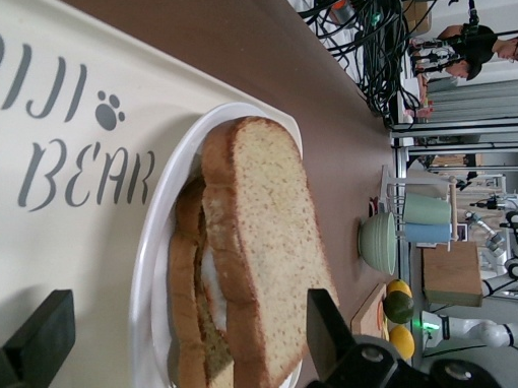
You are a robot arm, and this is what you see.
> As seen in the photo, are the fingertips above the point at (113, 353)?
yes
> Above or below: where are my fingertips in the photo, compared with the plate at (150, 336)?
above
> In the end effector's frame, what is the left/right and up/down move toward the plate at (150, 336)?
0.7 in left, 0.9 in down
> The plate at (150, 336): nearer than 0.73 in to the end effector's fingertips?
no
